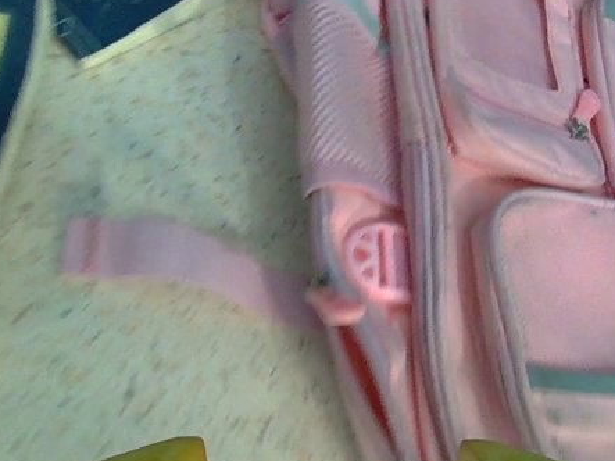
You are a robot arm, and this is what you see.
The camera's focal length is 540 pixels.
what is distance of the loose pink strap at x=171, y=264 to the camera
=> ~0.227 m
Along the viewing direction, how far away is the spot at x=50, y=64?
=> ~0.240 m
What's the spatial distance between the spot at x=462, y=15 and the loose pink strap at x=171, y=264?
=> ~0.196 m
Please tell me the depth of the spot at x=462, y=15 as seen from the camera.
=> ~0.286 m
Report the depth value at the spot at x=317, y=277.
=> ~0.208 m
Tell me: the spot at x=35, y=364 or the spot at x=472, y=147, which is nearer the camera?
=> the spot at x=35, y=364
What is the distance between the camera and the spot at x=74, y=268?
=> ~0.212 m
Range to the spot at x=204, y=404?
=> ~0.211 m
